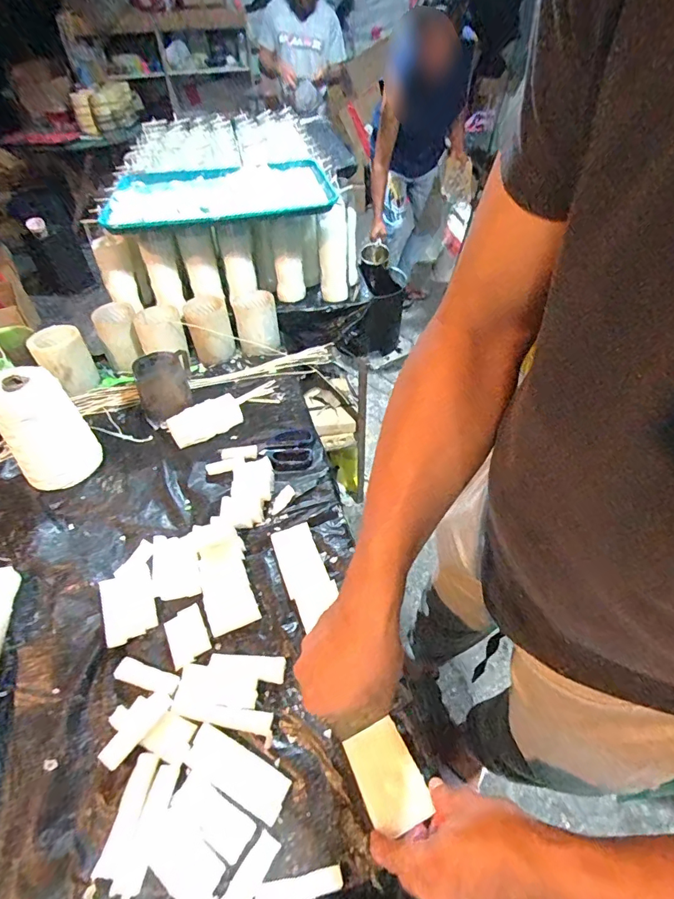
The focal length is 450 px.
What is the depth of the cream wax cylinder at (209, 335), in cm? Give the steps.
Edges: (200, 296), (218, 364)
Actual span ≈ 15.0 cm
Apparent span = √((218 - 200)² + (364 - 296)²) = 70 px
Distance from the camera = focal length · actual span / apparent span = 450 · 15.0 / 70 = 96.4 cm
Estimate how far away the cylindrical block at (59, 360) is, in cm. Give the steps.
Edges: (48, 327), (82, 395)
Actual span ≈ 15.1 cm
Apparent span = √((82 - 48)² + (395 - 327)²) = 76 px
Distance from the camera = focal length · actual span / apparent span = 450 · 15.1 / 76 = 89.4 cm
